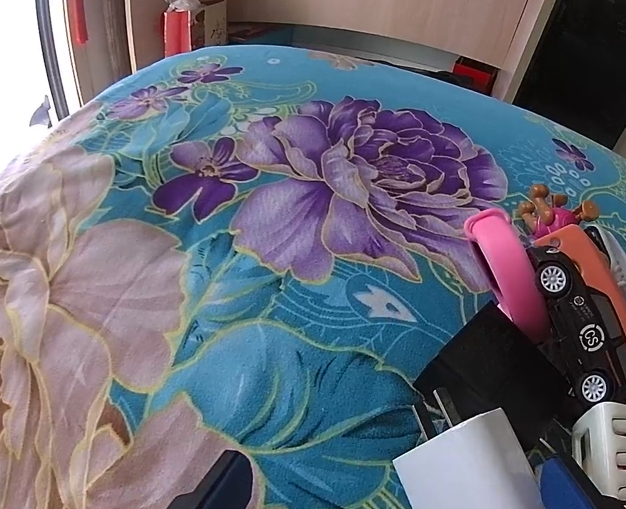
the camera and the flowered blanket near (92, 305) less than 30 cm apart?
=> yep
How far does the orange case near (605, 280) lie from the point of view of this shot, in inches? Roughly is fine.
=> 5 in
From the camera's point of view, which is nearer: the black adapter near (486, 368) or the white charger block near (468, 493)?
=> the white charger block
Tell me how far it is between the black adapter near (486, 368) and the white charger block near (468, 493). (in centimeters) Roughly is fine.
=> 5 cm
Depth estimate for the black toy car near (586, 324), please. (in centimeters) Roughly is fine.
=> 11 cm
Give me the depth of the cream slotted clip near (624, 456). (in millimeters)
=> 82 mm
